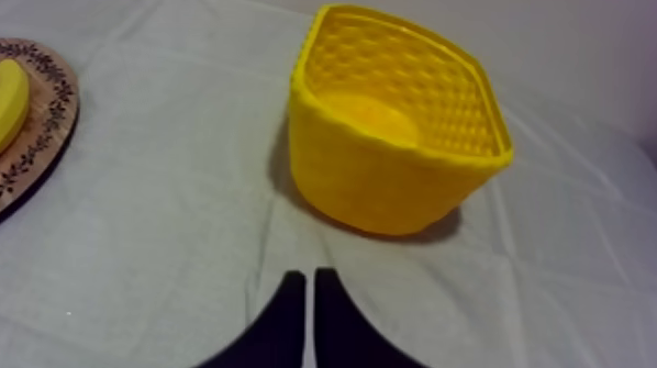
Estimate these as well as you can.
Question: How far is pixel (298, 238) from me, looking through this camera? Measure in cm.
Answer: 33.1

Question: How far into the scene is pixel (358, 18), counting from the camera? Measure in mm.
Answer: 412

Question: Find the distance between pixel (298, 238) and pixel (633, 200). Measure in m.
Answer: 0.548

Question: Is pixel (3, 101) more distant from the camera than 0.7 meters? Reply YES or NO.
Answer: NO

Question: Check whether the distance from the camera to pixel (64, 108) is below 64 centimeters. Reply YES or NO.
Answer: YES

